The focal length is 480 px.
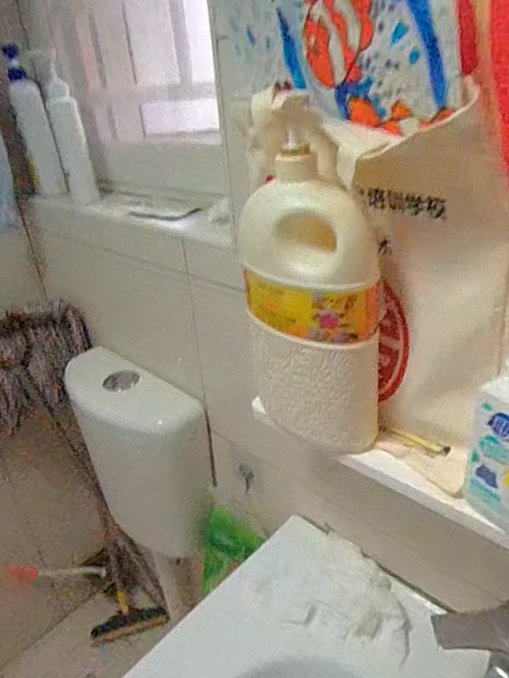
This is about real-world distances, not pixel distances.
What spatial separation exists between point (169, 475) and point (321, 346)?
2.732ft

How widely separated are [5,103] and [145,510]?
0.907 m

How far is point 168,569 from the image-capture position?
118.0cm

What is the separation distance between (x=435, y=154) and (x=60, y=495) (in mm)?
1309

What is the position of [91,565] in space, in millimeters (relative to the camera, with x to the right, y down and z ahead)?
(-479, 667, 1424)

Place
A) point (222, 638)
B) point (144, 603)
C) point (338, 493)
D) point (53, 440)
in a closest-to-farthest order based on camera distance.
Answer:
point (222, 638) < point (338, 493) < point (53, 440) < point (144, 603)

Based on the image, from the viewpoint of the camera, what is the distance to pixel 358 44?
339 mm

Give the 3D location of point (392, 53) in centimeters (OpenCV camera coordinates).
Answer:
(9.2, -19.0, 32.1)

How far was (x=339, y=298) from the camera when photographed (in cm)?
39.0

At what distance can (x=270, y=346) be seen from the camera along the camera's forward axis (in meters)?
0.459

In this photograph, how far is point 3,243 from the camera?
1001 millimetres

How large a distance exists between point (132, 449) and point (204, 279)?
0.524 metres

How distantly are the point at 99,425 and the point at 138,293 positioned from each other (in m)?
0.288

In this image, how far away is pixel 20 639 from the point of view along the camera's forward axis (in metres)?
1.351

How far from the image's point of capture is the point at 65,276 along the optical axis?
1049 millimetres

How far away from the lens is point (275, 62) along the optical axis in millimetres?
428

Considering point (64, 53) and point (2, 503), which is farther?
point (2, 503)

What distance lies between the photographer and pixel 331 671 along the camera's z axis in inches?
22.63

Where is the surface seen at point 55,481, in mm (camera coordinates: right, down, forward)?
(-532, 381, 1294)

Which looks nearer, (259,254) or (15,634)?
(259,254)

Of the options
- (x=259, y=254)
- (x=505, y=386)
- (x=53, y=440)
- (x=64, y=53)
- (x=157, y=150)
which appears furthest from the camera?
(x=53, y=440)

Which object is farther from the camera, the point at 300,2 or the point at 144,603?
the point at 144,603

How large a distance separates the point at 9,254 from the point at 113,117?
37.0 centimetres
